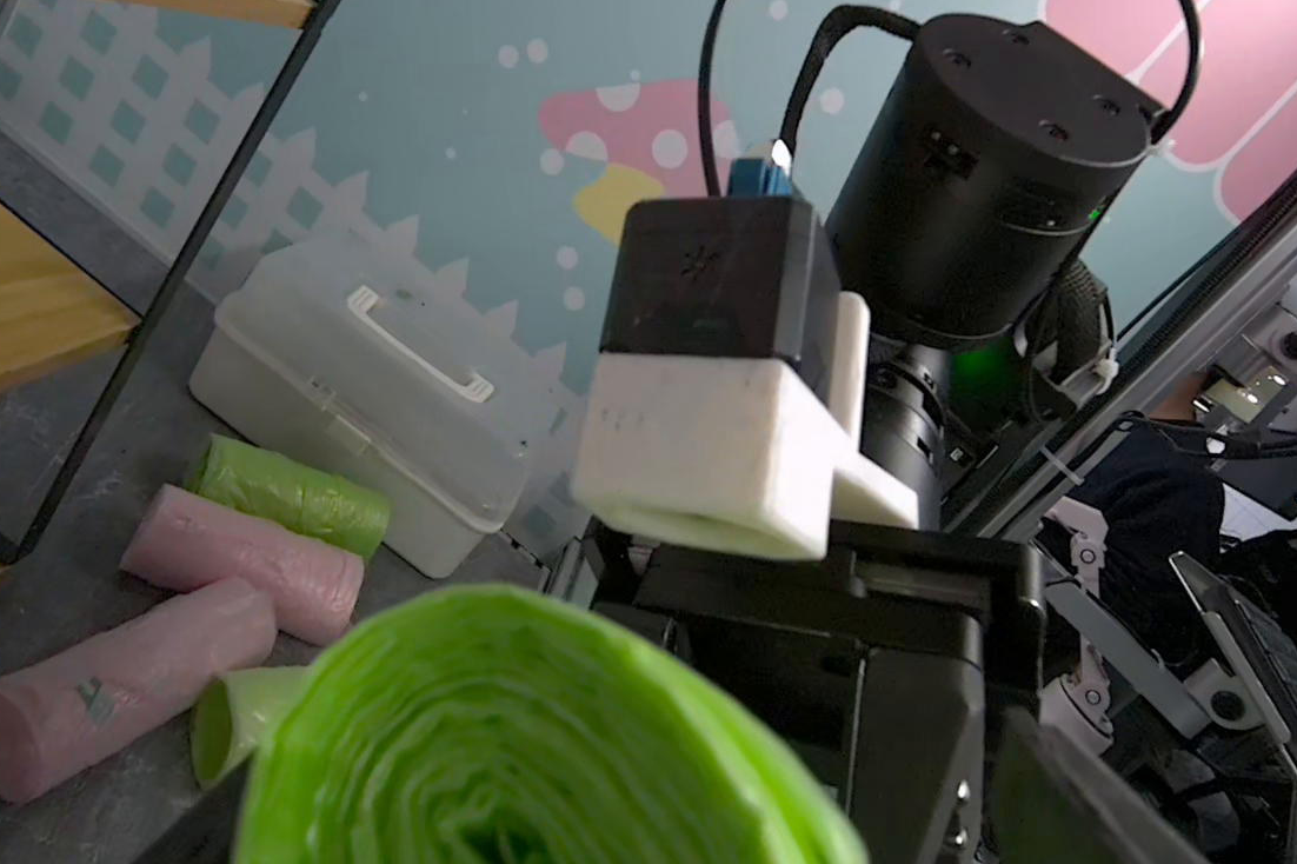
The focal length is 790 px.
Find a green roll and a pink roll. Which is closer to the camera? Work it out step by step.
Green roll: pixel (543, 863), depth ~ 6.8 cm
Pink roll: pixel (65, 711), depth ~ 35.9 cm
Comparison: 6.8 < 35.9
Closer: green roll
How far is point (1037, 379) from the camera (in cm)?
24.9
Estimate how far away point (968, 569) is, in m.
0.161
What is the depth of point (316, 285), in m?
0.600
